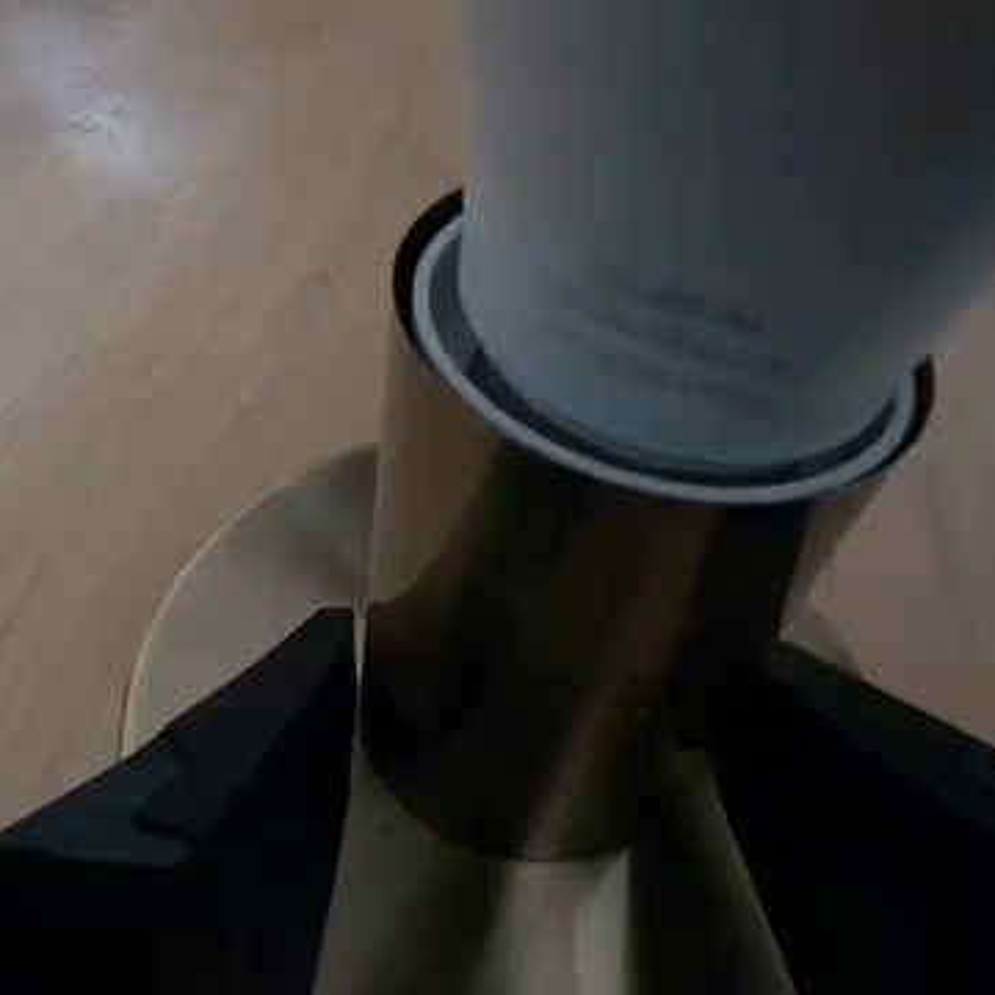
Distance from the claw tips to the bulb seen at (717, 192) is estimated at 7.0 cm.
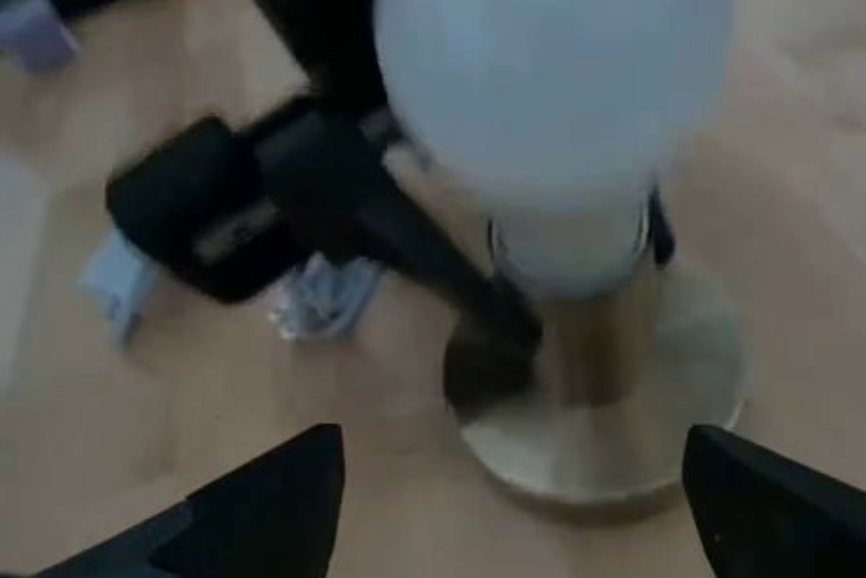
Distance from the claw tips to the lightbulb seen at (554, 115) is estimated at 5.8 cm.
